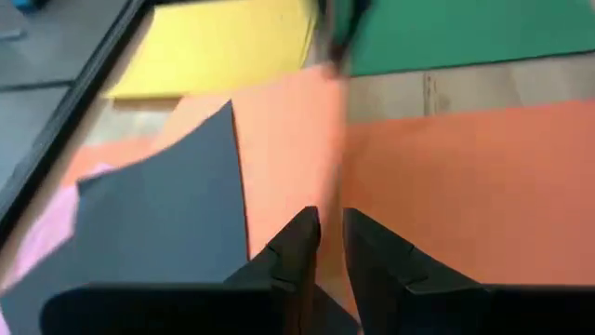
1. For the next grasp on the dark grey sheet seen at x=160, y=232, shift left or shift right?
left
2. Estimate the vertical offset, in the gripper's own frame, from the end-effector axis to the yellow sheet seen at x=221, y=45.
8.0cm up
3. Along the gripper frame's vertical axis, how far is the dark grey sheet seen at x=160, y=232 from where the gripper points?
11.4cm down
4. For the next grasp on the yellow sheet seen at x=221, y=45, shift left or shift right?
left
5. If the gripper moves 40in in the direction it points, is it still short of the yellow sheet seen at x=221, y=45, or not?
no
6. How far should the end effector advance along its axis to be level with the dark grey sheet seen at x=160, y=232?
roughly 17.9cm
